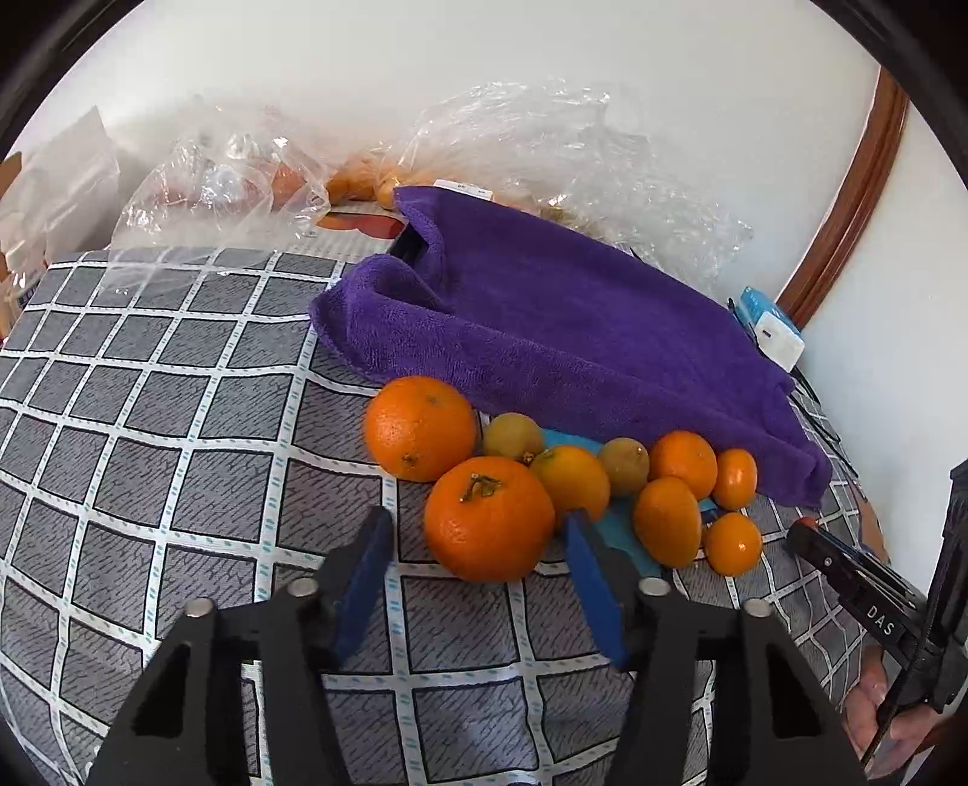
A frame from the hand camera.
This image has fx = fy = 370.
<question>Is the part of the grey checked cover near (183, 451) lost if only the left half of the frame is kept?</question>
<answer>no</answer>
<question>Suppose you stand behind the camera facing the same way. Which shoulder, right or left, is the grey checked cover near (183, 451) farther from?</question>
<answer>right</answer>
